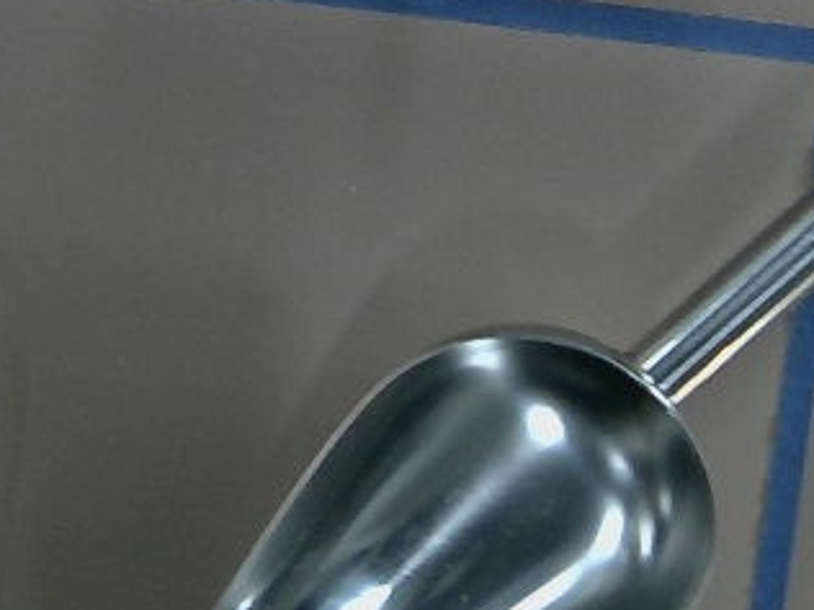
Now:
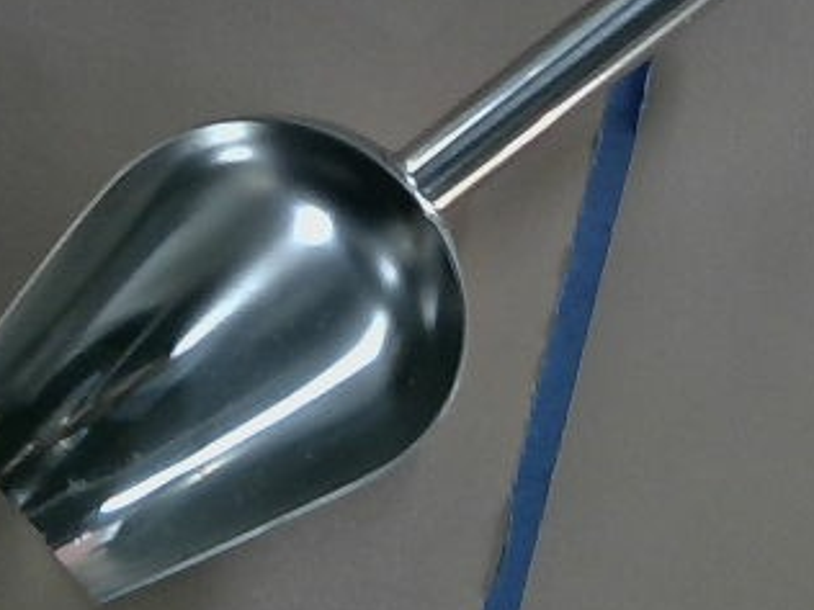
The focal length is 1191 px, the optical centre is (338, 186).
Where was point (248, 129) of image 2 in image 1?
[485, 346]
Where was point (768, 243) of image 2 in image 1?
out of view
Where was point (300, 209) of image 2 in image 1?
[534, 414]
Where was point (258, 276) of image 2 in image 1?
[498, 480]
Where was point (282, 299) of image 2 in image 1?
[521, 500]
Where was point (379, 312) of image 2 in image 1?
[613, 505]
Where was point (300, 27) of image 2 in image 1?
[499, 231]
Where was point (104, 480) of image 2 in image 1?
out of view
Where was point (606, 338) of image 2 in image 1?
out of view
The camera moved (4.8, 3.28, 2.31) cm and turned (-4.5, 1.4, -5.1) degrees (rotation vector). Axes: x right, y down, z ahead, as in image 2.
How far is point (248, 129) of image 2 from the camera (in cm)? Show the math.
Match in image 1: (485, 346)
Lens distortion: small
Without the rotation = (485, 346) rotated by (4.5, -1.4, 5.1) degrees = (444, 262)
Parallax in x = 444 - 248 = 196 px
Pixels from centre = 444 - 338 = 106 px
Depth = (focal length * move right - pixels from centre * move ahead) / parallax = (1191 * 4.8 - 106 * 2.31) / 196 = (5716.8 - 244.86) / 196 = 5471.94 / 196 = 27.9 cm
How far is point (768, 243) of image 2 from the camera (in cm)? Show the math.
Match in image 1: out of view, so can't triangulate
Depth by eye ≈ 32.3 cm
